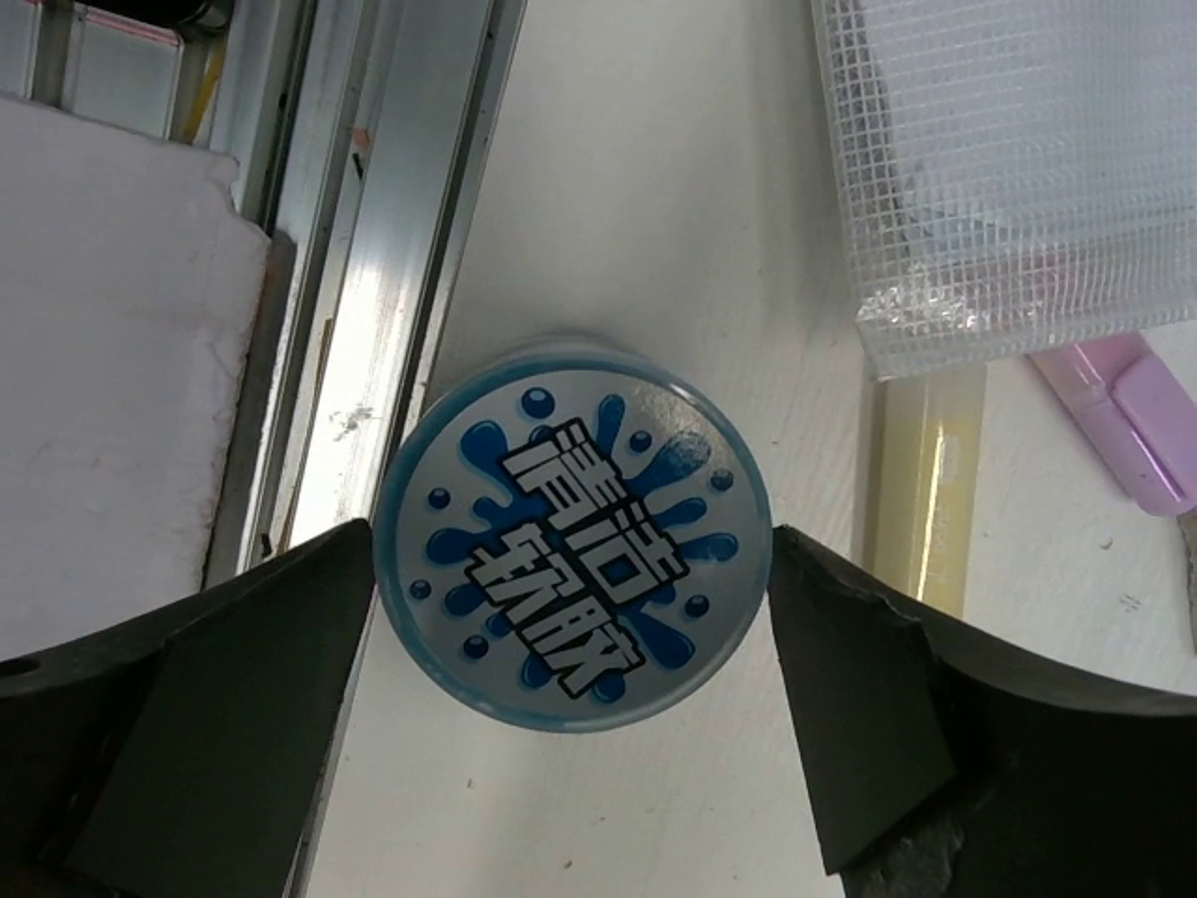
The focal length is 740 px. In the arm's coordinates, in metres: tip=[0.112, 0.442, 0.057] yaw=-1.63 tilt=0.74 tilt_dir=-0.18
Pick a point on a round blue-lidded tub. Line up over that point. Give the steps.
Round blue-lidded tub: at (562, 599)
Going straight down, the gripper lands at: (568, 541)
Error right in the picture ~ -0.003 m
Error up in the picture ~ -0.006 m
Picture right, in the arm's axes = (cos(yaw), sin(yaw)) = (cos(-1.63), sin(-1.63)) = (-0.059, -0.998)
Picture up, in the arm's axes = (-sin(yaw), cos(yaw)) = (0.998, -0.059)
Move = error right * picture right + error up * picture up = -0.003 * (-0.059, -0.998) + (-0.006) * (0.998, -0.059) = (-0.006, 0.003) m
Target = tip + move = (0.112, 0.442) + (-0.006, 0.003) = (0.106, 0.445) m
Length of the move = sqrt((-0.006)**2 + 0.003**2) = 0.007 m
Lined up already (within 0.02 m)? 0.007 < 0.02, so yes
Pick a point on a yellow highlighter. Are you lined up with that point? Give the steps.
Yellow highlighter: at (917, 468)
Going straight down, the gripper lands at: (568, 541)
Error right in the picture ~ 0.087 m
Error up in the picture ~ 0.010 m
Picture right, in the arm's axes = (cos(yaw), sin(yaw)) = (cos(-1.63), sin(-1.63)) = (-0.059, -0.998)
Picture up, in the arm's axes = (-sin(yaw), cos(yaw)) = (0.998, -0.059)
Move = error right * picture right + error up * picture up = 0.087 * (-0.059, -0.998) + 0.010 * (0.998, -0.059) = (0.005, -0.087) m
Target = tip + move = (0.112, 0.442) + (0.005, -0.087) = (0.117, 0.355) m
Length of the move = sqrt(0.005**2 + (-0.087)**2) = 0.087 m
Lined up (within 0.02 m)? 0.087 >= 0.02, so no
